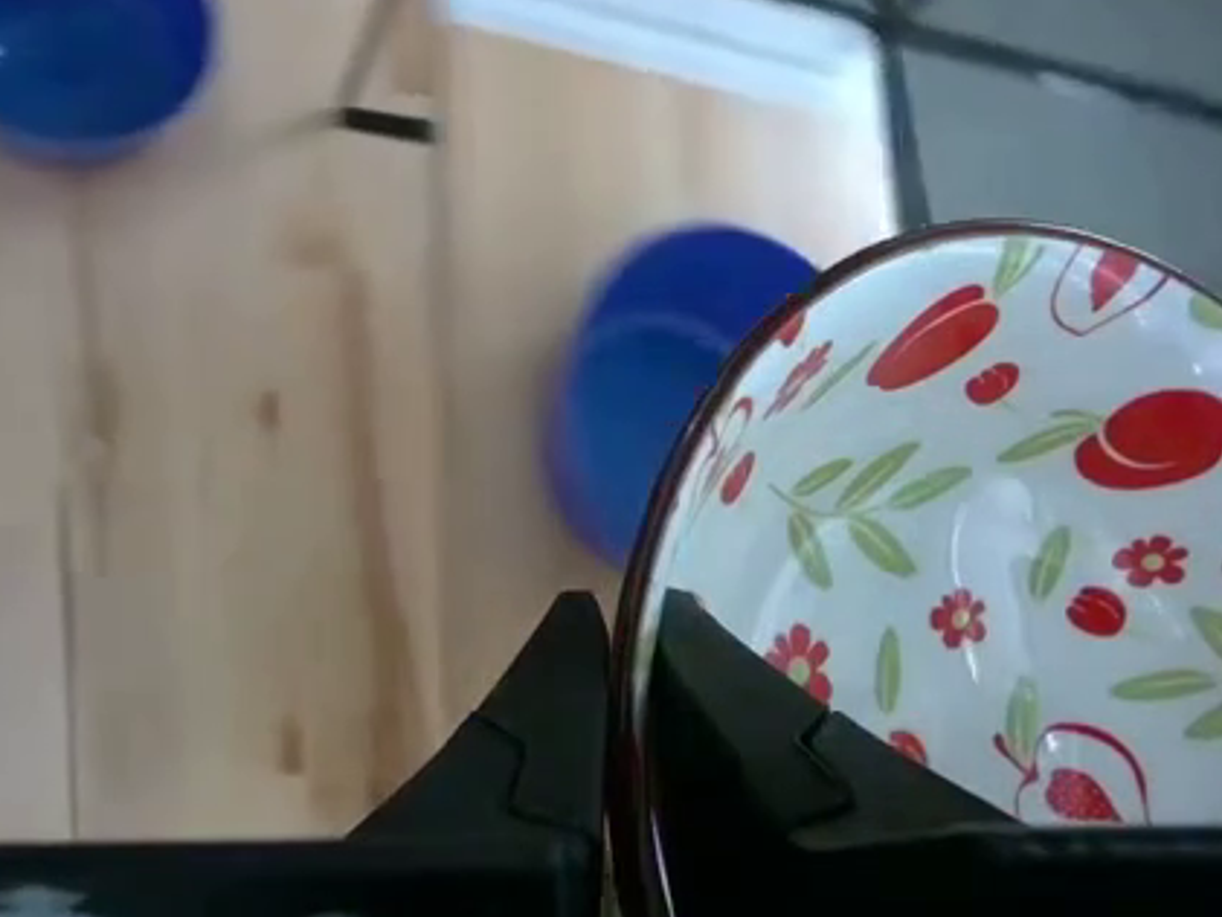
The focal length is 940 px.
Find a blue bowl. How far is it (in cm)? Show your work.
Pixel: (657, 378)
Endpoints: (560, 504), (736, 231)
Size in the image = √((736 − 560)² + (504 − 231)²) = 325 px
True size ≈ 10.3 cm
Distance = focal length × true size ÷ size in the image = 940 × 10.3 ÷ 325 = 29.8 cm
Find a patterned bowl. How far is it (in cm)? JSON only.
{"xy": [1020, 552], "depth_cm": 15.1}
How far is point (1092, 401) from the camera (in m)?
0.14
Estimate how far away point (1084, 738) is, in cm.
14.8
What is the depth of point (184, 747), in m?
0.38
